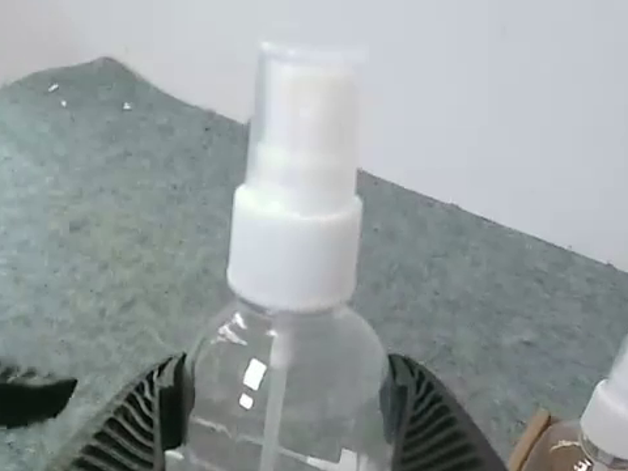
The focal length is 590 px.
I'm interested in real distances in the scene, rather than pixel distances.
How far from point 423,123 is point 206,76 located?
27.0 cm

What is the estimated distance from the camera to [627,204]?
51.7cm

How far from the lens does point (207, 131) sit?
617 mm

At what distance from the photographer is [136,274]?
1.494ft

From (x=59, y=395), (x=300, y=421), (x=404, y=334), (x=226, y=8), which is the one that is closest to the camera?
(x=300, y=421)

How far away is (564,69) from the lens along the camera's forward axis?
494 mm

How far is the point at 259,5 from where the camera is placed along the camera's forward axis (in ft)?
2.01

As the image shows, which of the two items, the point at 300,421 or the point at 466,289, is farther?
the point at 466,289

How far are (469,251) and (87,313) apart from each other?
1.066 ft

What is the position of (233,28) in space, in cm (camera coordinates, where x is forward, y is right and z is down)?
(64.3, -8.7, -22.3)

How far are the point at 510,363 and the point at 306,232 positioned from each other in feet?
1.23

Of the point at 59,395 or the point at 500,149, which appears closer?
the point at 59,395

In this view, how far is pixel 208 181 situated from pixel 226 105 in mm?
178

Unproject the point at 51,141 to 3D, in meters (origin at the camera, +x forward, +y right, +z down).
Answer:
(0.591, -0.261, -0.093)

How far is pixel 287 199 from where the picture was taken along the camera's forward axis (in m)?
0.10

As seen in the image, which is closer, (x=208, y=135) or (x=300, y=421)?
(x=300, y=421)

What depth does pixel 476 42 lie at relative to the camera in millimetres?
519

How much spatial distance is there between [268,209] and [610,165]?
0.49 metres

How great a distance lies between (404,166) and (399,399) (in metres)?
0.51

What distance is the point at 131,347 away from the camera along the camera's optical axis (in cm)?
40.3

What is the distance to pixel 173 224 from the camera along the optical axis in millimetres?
501

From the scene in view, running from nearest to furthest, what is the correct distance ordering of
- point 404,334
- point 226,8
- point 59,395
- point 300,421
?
point 300,421, point 59,395, point 404,334, point 226,8

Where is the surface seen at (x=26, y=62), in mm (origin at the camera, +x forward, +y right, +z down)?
(860, -414, -250)
